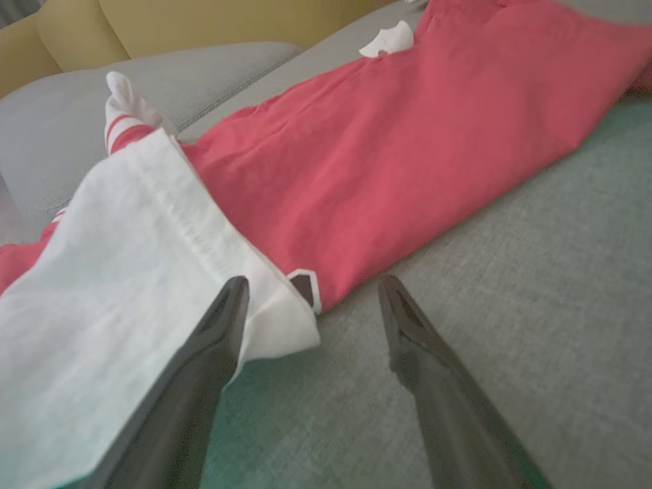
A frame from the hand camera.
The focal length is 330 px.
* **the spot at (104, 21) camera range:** 120.7 cm
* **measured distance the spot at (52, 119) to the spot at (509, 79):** 84.3 cm
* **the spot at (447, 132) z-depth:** 16.4 cm
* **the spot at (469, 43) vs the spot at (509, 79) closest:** The spot at (509, 79)
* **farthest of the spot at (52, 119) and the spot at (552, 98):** The spot at (52, 119)
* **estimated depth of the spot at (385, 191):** 14.3 cm
